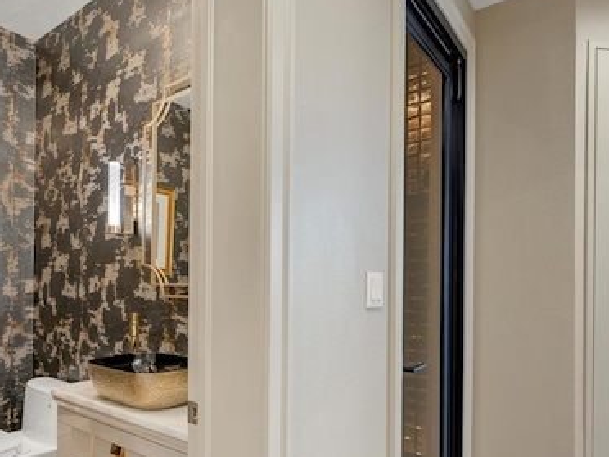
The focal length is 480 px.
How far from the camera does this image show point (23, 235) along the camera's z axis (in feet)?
9.61

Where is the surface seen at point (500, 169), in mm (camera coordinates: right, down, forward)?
(960, -279, 2473)

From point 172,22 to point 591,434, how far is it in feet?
8.87

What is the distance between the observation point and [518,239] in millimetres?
2394

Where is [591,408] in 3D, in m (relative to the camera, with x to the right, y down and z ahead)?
(1.30, 0.83, 2.18)

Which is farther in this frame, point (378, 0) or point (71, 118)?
point (71, 118)

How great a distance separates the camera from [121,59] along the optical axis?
256 cm

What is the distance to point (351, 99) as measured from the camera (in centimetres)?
139

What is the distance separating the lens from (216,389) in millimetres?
1054

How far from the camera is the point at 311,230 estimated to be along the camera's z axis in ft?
3.87

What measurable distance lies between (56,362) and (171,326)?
3.46 feet

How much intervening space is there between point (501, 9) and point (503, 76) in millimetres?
335

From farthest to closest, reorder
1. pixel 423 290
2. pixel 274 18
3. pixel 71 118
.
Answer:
pixel 71 118
pixel 423 290
pixel 274 18

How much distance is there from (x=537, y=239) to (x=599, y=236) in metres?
0.25

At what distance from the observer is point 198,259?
3.61 feet

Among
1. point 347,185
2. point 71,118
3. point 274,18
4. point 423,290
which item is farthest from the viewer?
point 71,118

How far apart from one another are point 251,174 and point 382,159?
24.8 inches

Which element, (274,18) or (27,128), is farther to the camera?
(27,128)

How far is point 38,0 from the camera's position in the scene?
270cm

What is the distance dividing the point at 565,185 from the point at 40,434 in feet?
9.33

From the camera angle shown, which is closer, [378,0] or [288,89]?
[288,89]

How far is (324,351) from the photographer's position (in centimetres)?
121

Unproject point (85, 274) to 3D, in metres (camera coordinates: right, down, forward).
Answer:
(-1.22, 0.26, 2.60)
